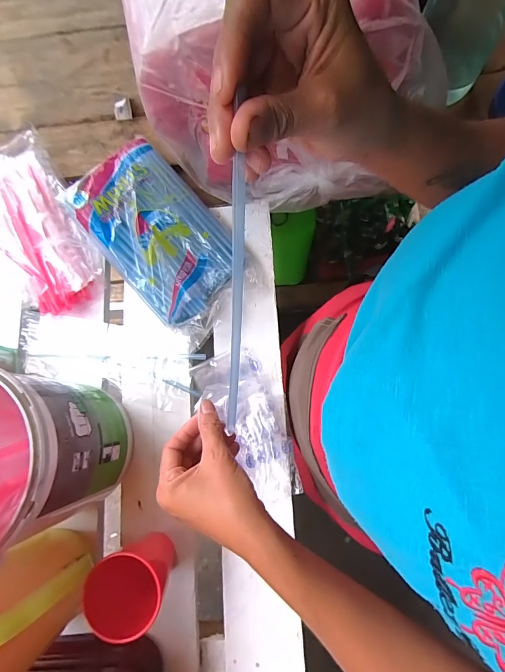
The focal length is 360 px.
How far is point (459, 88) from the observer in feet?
1.706

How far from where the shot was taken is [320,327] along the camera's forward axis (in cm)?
39.2

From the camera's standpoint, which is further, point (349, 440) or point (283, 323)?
point (283, 323)

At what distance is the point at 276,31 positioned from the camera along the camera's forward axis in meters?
0.168

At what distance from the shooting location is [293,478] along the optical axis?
18.11 inches

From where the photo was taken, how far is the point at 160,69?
46.2cm

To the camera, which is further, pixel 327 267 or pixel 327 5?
pixel 327 267

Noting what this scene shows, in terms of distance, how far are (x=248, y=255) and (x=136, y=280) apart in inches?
6.32

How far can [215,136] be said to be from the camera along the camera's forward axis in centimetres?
17.0

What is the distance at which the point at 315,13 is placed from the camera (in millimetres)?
163

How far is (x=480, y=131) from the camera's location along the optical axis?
10.32 inches

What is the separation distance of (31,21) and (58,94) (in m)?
0.180

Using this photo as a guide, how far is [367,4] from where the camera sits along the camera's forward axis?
1.286 feet

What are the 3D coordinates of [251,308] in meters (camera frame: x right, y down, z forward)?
(-0.001, -0.040, 0.518)

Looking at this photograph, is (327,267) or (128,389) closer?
(128,389)

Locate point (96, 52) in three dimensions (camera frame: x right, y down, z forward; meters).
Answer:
(-0.281, -0.509, 0.646)

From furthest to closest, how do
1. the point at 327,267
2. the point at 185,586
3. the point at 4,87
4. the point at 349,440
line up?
the point at 327,267
the point at 4,87
the point at 185,586
the point at 349,440

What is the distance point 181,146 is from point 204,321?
0.893ft

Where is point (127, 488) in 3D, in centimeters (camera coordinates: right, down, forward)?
(-16.6, 20.1, 47.6)

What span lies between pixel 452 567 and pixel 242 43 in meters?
0.235

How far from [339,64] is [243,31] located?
52mm

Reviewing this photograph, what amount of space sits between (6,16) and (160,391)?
775 mm

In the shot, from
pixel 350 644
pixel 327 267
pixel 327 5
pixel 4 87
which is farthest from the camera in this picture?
pixel 327 267
